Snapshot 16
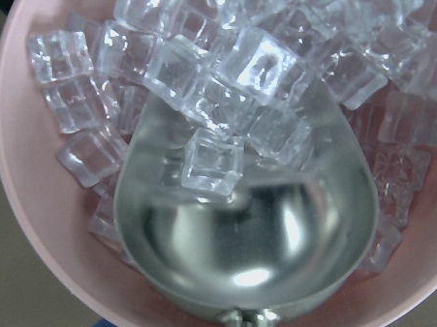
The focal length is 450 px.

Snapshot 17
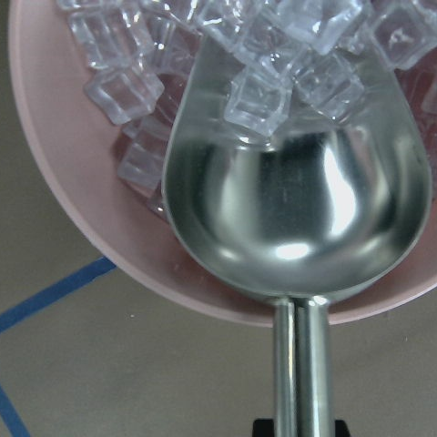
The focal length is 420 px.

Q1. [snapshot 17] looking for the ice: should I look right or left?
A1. left

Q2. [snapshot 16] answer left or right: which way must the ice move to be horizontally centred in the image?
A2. right

